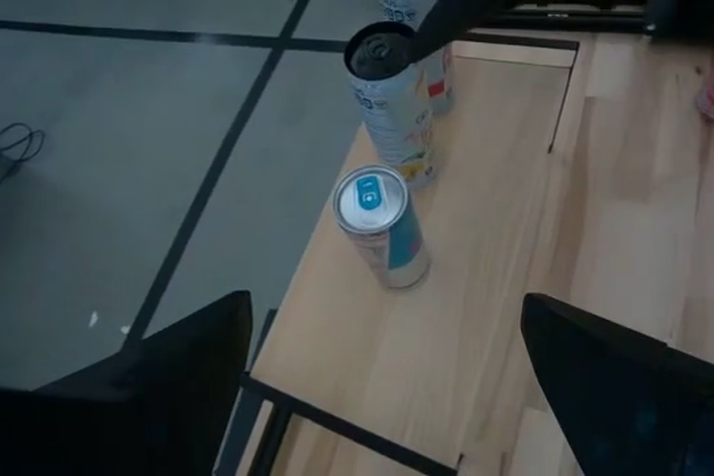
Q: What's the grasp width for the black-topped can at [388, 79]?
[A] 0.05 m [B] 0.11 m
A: [A] 0.05 m
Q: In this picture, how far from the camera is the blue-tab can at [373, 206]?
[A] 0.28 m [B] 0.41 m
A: [A] 0.28 m
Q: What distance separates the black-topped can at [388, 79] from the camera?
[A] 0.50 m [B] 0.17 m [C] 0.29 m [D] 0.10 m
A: [C] 0.29 m
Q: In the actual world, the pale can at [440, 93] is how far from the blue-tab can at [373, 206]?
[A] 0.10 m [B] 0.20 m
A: [B] 0.20 m
